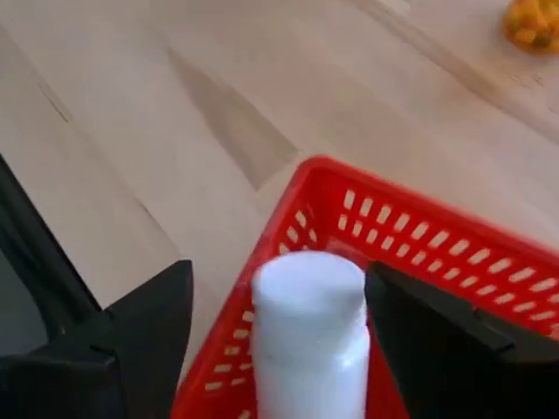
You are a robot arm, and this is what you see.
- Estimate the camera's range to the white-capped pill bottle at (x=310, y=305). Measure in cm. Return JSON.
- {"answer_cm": 11.1}
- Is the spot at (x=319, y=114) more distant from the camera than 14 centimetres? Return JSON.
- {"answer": true}
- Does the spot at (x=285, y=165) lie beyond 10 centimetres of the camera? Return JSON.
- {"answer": true}
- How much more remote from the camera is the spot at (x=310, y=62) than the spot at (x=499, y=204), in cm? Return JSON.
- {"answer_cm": 3.2}
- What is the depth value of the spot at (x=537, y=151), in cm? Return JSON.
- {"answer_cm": 19.0}
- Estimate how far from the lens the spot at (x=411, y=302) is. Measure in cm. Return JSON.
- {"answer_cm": 8.4}
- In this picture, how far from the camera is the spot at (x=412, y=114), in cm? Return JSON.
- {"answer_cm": 20.2}
